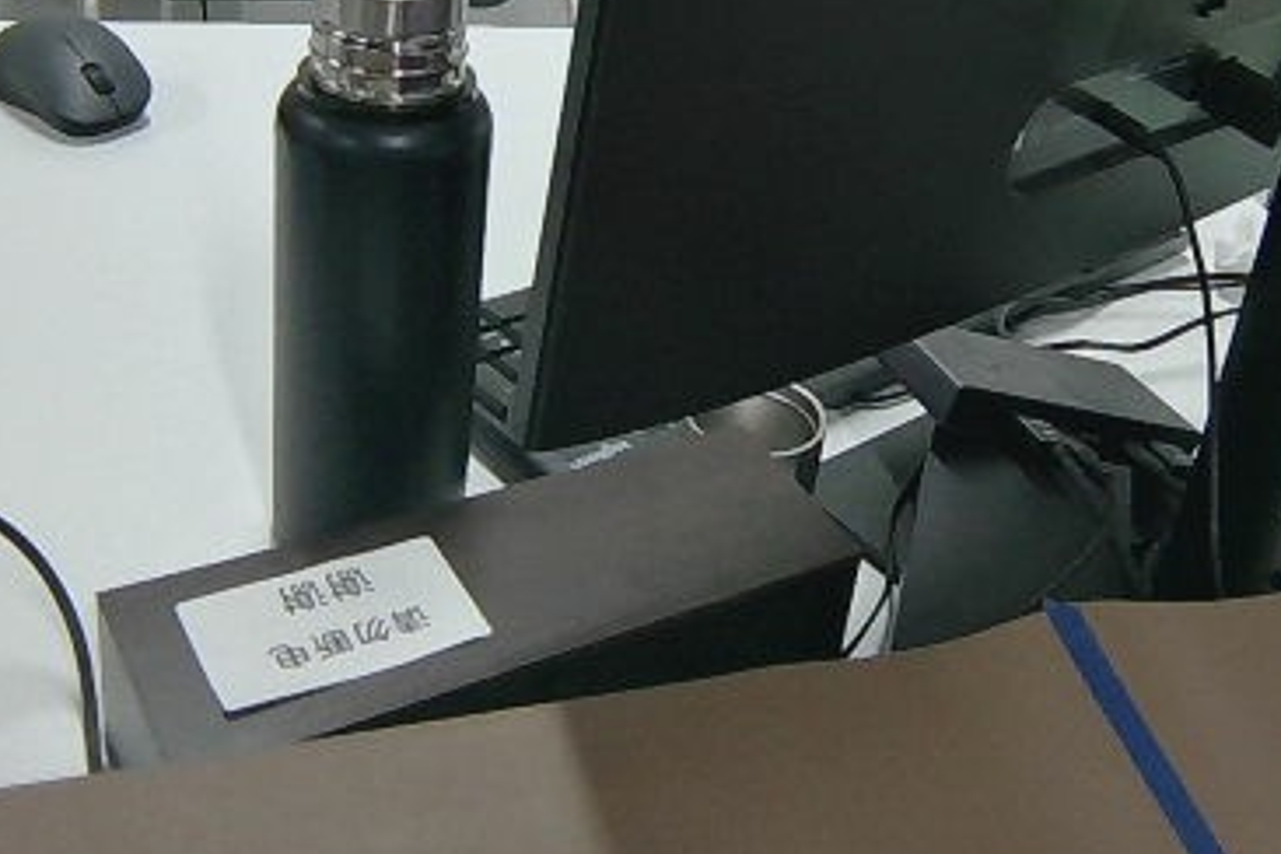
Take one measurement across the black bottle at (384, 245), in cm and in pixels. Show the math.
Actual span ≈ 6.6 cm
Endpoints: (279, 244), (482, 247)
Span in the image = √((482 − 279)² + (247 − 244)²) = 203 px
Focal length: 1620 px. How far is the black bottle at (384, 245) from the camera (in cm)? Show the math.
Depth = focal length × actual span / span in the image = 1620 × 6.6 / 203 = 52.7 cm
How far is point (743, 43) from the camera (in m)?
0.42
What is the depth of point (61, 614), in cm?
55.7
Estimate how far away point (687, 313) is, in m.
0.46
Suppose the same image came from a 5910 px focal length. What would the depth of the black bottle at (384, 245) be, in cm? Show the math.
Depth = focal length × actual span / span in the image = 5910 × 6.6 / 203 = 192.1 cm
